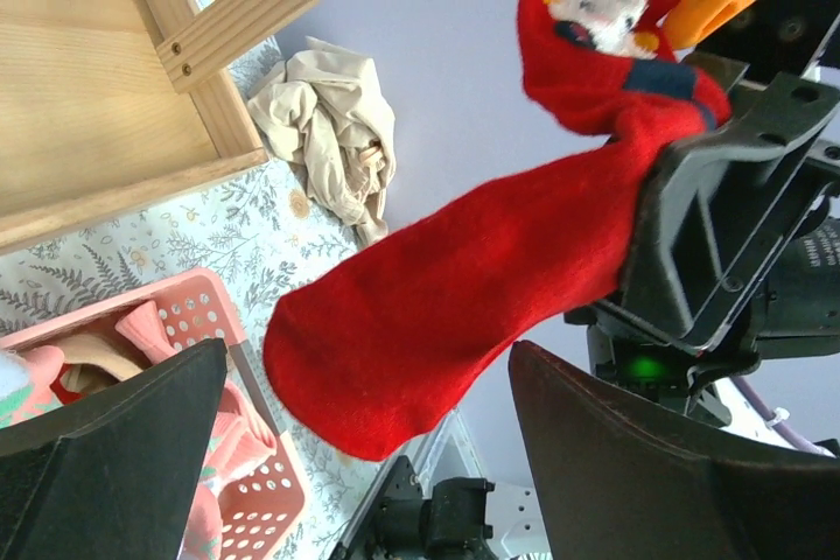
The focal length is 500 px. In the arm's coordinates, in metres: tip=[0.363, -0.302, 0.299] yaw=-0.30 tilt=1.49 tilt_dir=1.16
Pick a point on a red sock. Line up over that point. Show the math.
Red sock: at (389, 333)
Spot straight below the gripper: (368, 348)
Gap right in the picture ≈ -0.008 m (as if seen from straight overhead; perspective puts the point's pixel right of the landing spot)
Gap up in the picture ≈ -0.001 m
Picture right, in the arm's axes = (cos(yaw), sin(yaw)) = (cos(-0.30), sin(-0.30)) = (0.955, -0.296)
Picture up, in the arm's axes = (-sin(yaw), cos(yaw)) = (0.296, 0.955)
Move = gap right · picture right + gap up · picture up = -0.008 · (0.955, -0.296) + (-0.001) · (0.296, 0.955) = (-0.008, 0.001) m
New position = tip + move = (0.363, -0.302) + (-0.008, 0.001) = (0.355, -0.301) m
Distance to move = √((-0.008)² + 0.001²) = 0.008 m
Lined up to begin with (within 0.02 m)? 0.008 < 0.02, so yes
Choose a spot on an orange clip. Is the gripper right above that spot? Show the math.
Orange clip: at (691, 32)
Spot straight below the gripper: (368, 348)
Gap right in the picture ≈ 0.024 m
Gap up in the picture ≈ 0.095 m
Picture right, in the arm's axes = (cos(yaw), sin(yaw)) = (cos(-0.30), sin(-0.30)) = (0.955, -0.296)
Picture up, in the arm's axes = (-sin(yaw), cos(yaw)) = (0.296, 0.955)
Move = gap right · picture right + gap up · picture up = 0.024 · (0.955, -0.296) + 0.095 · (0.296, 0.955) = (0.051, 0.084) m
New position = tip + move = (0.363, -0.302) + (0.051, 0.084) = (0.414, -0.218) m
Distance to move = √(0.051² + 0.084²) = 0.098 m
Lined up (within 0.02 m)? 0.098 ≥ 0.02, so no
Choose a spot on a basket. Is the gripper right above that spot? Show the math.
Basket: at (265, 501)
Spot straight below the gripper: (368, 348)
Gap right in the picture ≈ 0.207 m (as if seen from straight overhead; perspective puts the point's pixel left of the landing spot)
Gap up in the picture ≈ 0.004 m
Picture right, in the arm's axes = (cos(yaw), sin(yaw)) = (cos(-0.30), sin(-0.30)) = (0.955, -0.296)
Picture up, in the arm's axes = (-sin(yaw), cos(yaw)) = (0.296, 0.955)
Move = gap right · picture right + gap up · picture up = 0.207 · (0.955, -0.296) + 0.004 · (0.296, 0.955) = (0.199, -0.057) m
New position = tip + move = (0.363, -0.302) + (0.199, -0.057) = (0.562, -0.359) m
Distance to move = √(0.199² + (-0.057)²) = 0.207 m
Lined up (within 0.02 m)? 0.207 ≥ 0.02, so no
